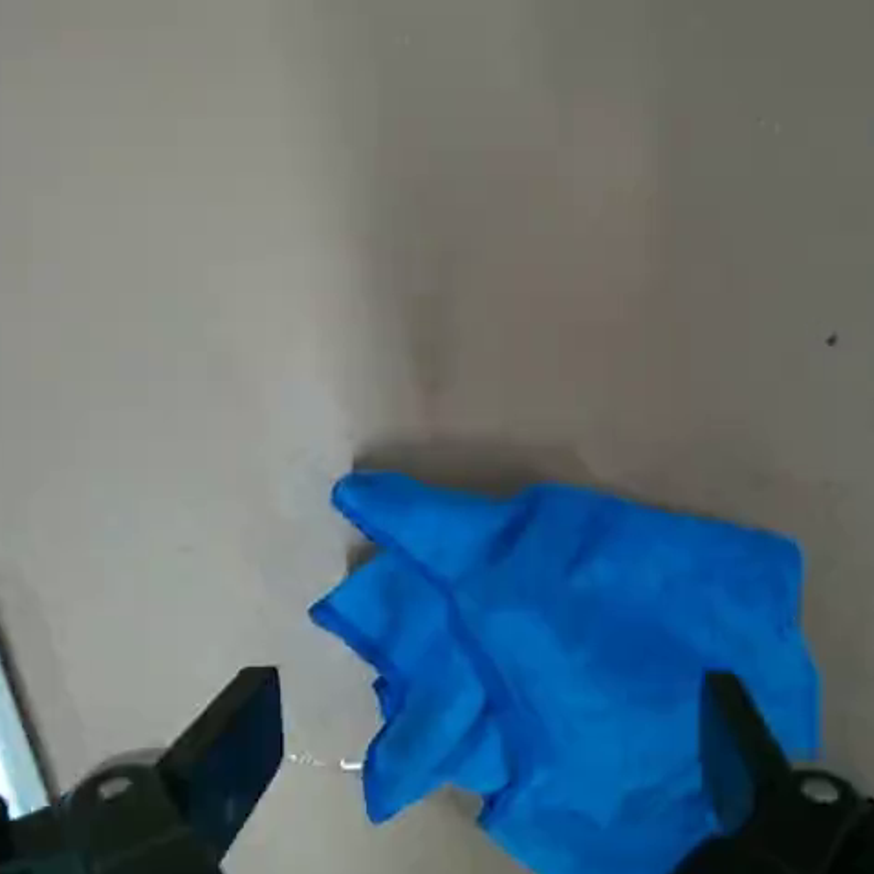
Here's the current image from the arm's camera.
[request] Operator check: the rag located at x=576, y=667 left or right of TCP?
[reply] right
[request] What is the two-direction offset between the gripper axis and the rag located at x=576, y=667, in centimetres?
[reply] right: 2.0, down: 2.1
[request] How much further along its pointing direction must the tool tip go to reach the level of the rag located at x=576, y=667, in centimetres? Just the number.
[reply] 5.3
